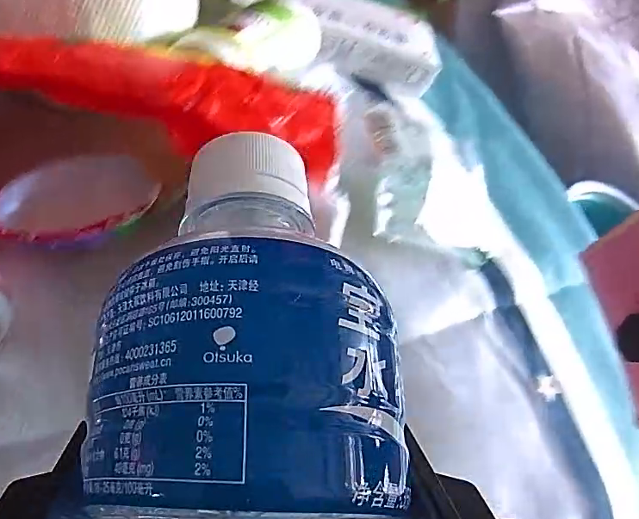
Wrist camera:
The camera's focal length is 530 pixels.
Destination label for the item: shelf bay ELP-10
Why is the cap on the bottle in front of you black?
It isn't; the cap is white.
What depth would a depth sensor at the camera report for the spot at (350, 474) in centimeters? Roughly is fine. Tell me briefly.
Maybe 8 cm.
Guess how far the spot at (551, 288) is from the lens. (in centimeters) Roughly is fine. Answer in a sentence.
It's 30 cm away.
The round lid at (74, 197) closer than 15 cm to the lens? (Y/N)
N
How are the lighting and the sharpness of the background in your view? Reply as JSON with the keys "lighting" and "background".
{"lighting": "bright, with overexposed patches", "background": "blurry"}
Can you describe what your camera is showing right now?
A drink bottle with a blue label and a white cap is close to me, with a red item, a round dish-like object and other clutter on pale and teal fabric behind it.
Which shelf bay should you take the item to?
ELP-10
